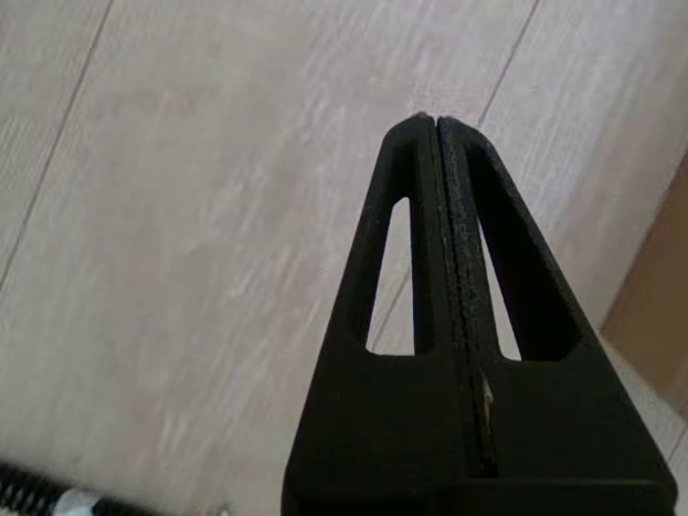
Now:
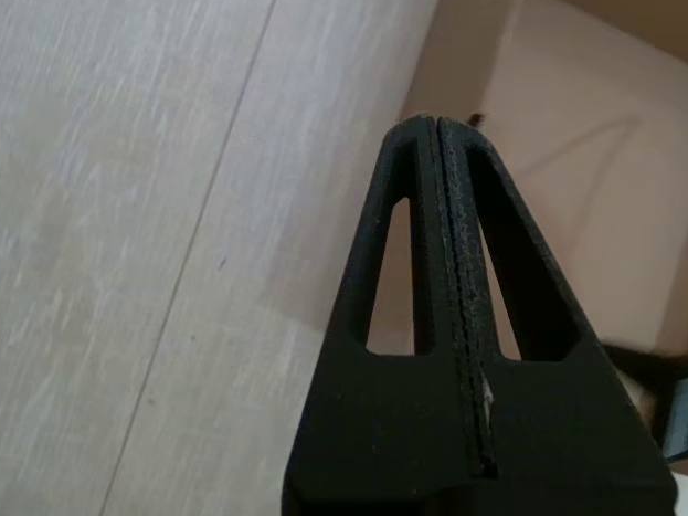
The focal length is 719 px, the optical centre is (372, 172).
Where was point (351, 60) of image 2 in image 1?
[665, 0]
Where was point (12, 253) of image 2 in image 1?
[242, 196]
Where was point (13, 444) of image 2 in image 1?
[224, 401]
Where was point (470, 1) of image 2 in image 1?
out of view
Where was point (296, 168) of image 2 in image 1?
[574, 133]
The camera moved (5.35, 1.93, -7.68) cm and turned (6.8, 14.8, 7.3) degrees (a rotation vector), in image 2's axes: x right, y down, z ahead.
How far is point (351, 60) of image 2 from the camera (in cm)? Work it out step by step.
Same point in image 1: (665, 0)
Lens distortion: small
With the camera's turn undone = (665, 0) rotated by (-6.8, -14.8, -7.3) degrees = (445, 75)
Parallax in x = 445 - 351 = 94 px
Pixels from centre = 445 - 372 = 73 px
Depth = (focal length * move right - pixels from centre * move ahead) / parallax = (719 * 5.35 - 73 * (-7.68)) / 94 = (3846.65 - (-560.64)) / 94 = 4407.29 / 94 = 46.9 cm
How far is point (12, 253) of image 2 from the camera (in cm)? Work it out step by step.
Same point in image 1: (242, 196)
Lens distortion: small
With the camera's turn undone = (242, 196) rotated by (-6.8, -14.8, -7.3) degrees = (44, 319)
Parallax in y = 319 - 253 = 66 px
Pixels from centre = 319 - 172 = 147 px
Depth = (focal length * move down - pixels from centre * move ahead) / parallax = (719 * 1.93 - 147 * (-7.68)) / 66 = (1387.67 - (-1128.96)) / 66 = 2516.63 / 66 = 38.1 cm
